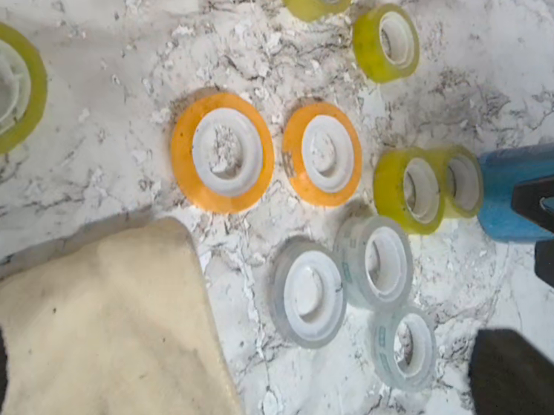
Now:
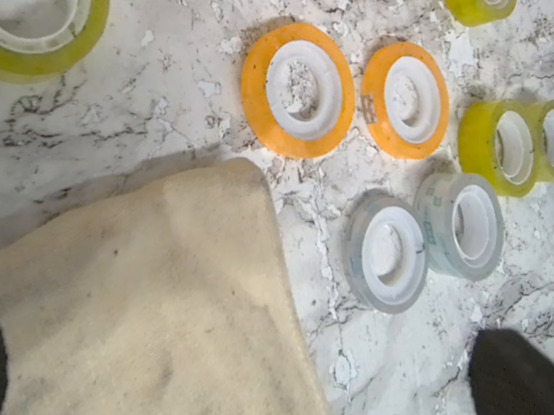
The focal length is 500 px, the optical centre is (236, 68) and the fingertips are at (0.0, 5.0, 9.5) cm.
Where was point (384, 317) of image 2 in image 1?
[309, 353]
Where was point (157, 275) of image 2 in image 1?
[93, 329]
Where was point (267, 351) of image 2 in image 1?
[196, 392]
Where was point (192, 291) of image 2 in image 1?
[126, 341]
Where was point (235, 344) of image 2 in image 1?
[166, 387]
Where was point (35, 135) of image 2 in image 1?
out of view
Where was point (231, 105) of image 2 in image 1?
[162, 169]
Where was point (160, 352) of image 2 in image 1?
[96, 399]
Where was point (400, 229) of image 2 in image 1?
[320, 270]
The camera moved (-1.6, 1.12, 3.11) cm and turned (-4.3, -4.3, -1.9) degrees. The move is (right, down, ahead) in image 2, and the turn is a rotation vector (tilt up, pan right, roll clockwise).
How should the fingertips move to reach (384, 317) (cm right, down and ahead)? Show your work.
Match in image 1: (309, 353)
Lens distortion: small
Without the rotation = (309, 353) rotated by (4.3, 4.3, 1.9) degrees = (336, 311)
Disparity in x = 336 − 384 = -48 px
Pixels from centre = 336 − 236 = 100 px
Depth = (focal length × move right − pixels from centre × move ahead) ÷ disparity = (500 × (-1.6) − 100 × 3.11) ÷ (-48) = (-800 − 311) ÷ (-48) = -1111 ÷ (-48) = 23.1 cm
Right of the camera ≈ 6.8 cm
Down from the camera ≈ 10.8 cm
Offset = (right, down, depth) − fingertips = (6.8, 10.8, 23.1) − (0.0, 5.0, 9.5) = (6.8, 5.8, 13.6) cm
Is that point where the fingertips would close? no
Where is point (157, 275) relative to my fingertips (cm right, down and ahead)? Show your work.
Match in image 1: (93, 329)
Lens distortion: small
Without the rotation = (93, 329) rotated by (4.3, 4.3, 1.9) degrees = (130, 275)
Disparity in x = 130 − 157 = -27 px
Pixels from centre = 130 − 236 = -106 px
Depth = (focal length × move right − pixels from centre × move ahead) ÷ disparity = (500 × (-1.6) − (-106) × 3.11) ÷ (-27) = (-800 − (-329.66)) ÷ (-27) = -470.34 ÷ (-27) = 17.4 cm
Right of the camera ≈ -2.7 cm
Down from the camera ≈ 6.7 cm
Offset = (right, down, depth) − fingertips = (-2.7, 6.7, 17.4) − (0.0, 5.0, 9.5) = (-2.7, 1.7, 7.9) cm
Is that point where the fingertips would close? no
